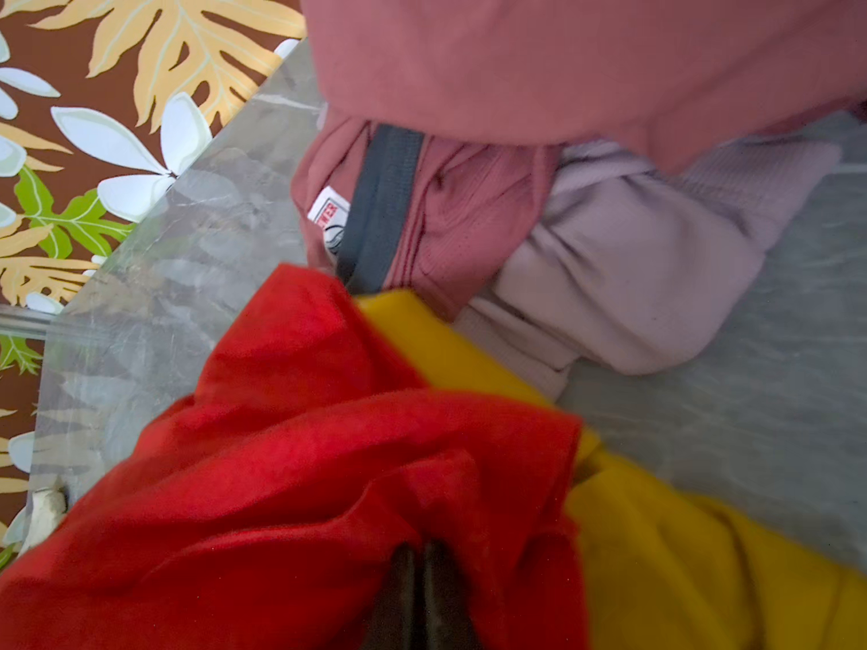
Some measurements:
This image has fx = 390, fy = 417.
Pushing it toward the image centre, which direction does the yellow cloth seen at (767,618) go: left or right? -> left
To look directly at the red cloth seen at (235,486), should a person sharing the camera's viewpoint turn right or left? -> left
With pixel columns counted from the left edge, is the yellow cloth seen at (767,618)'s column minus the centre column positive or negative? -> positive
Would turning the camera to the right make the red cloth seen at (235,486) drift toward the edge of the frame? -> yes
